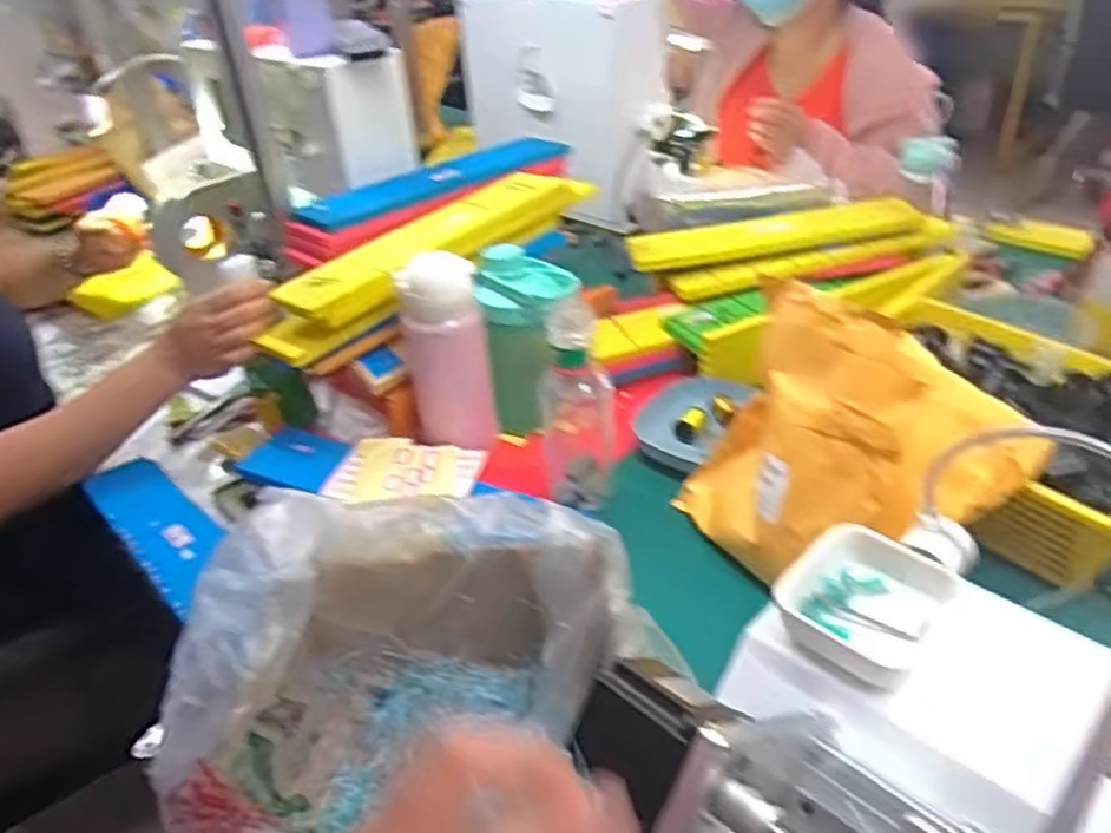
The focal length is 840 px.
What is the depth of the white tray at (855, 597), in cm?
47.2
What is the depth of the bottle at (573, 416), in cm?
75.8
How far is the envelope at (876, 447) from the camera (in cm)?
64.6
